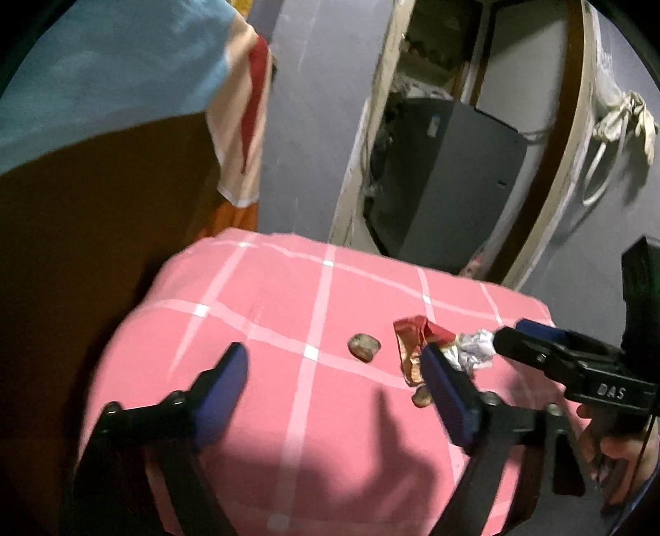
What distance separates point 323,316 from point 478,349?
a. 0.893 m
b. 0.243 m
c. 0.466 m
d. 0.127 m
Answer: d
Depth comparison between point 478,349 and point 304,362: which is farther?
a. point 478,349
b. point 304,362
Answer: a
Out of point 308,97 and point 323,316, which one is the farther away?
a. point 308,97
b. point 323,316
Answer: a
